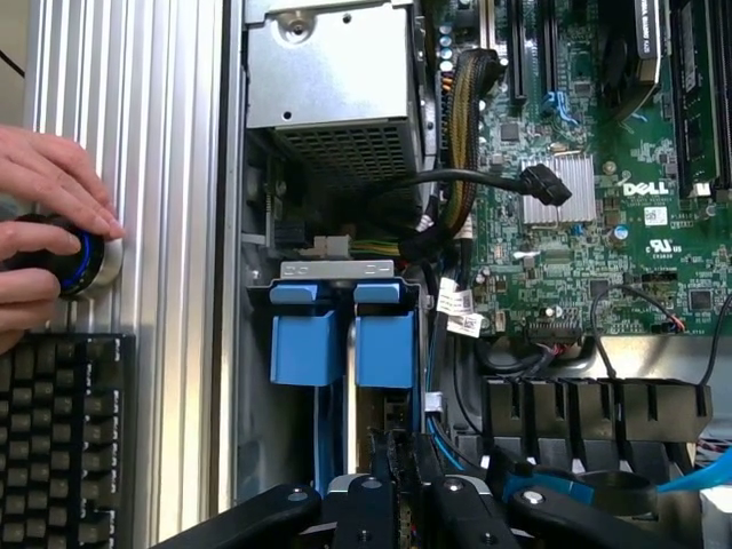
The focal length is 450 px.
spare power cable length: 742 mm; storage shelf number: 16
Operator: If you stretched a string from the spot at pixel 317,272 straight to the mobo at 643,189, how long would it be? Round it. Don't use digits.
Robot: Twenty-three centimetres.
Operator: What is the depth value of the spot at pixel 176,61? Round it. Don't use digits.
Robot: Thirty-eight centimetres.
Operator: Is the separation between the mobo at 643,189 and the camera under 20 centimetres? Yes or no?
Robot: No.
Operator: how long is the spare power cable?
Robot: 742 mm
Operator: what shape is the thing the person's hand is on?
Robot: it's round, like a short cylinder.
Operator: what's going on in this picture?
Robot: a gripper is held over an open dell computer with its circuit board and cables showing, while someone's hand rests on a round black knob off to the left by a keyboard.
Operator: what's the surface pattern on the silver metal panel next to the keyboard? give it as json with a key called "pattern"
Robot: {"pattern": "long parallel ridges"}
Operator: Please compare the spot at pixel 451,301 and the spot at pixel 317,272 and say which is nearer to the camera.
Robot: The spot at pixel 317,272.
